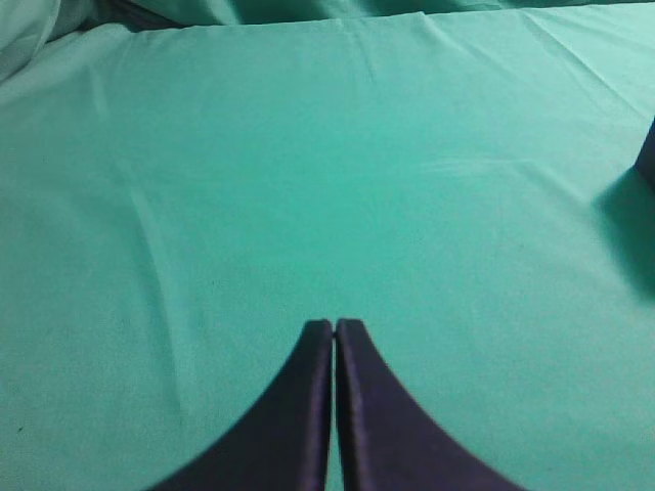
Please tell me the depth of point (607, 288) as seen from the camera.
A: 159 millimetres B: 296 millimetres C: 553 millimetres

B: 296 millimetres

Calculate the distance from point (260, 329) to point (207, 24).
A: 995 millimetres B: 2100 millimetres C: 471 millimetres D: 223 millimetres

C: 471 millimetres

Please determine how far apart point (592, 31) and point (553, 179) are.
A: 612 millimetres B: 67 millimetres C: 141 millimetres D: 293 millimetres

D: 293 millimetres

How much more remote from the camera is point (553, 179) than point (260, 329)?
A: 88 millimetres B: 48 millimetres C: 294 millimetres D: 161 millimetres

A: 88 millimetres

So how far away from us is point (592, 31) in this picture?
A: 939 millimetres B: 205 millimetres C: 340 millimetres D: 565 millimetres

D: 565 millimetres

Now determine: point (33, 296) or point (207, 24), which is farther from the camera?
A: point (207, 24) B: point (33, 296)

A: point (207, 24)

